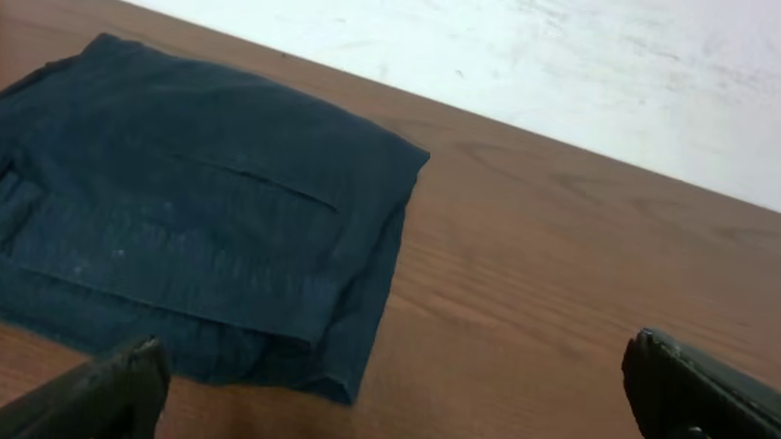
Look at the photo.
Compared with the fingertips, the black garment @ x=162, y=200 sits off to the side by 13.1 centimeters to the left.
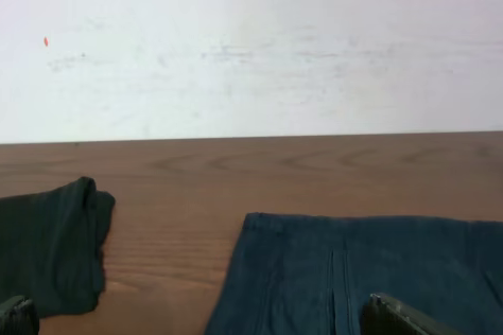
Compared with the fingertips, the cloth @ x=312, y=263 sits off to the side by 10.8 centimeters to the right.
